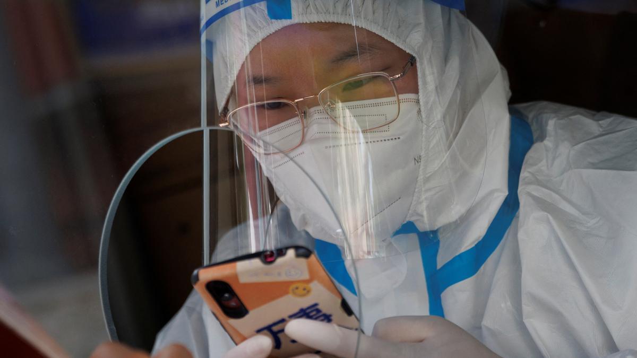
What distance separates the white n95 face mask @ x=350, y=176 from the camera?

~516 mm

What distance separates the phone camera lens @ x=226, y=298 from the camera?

~434 mm

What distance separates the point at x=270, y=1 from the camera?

~568 mm

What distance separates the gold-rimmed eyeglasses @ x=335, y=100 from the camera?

~539 mm

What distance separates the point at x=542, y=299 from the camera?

~587 mm

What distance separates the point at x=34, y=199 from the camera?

~723 mm

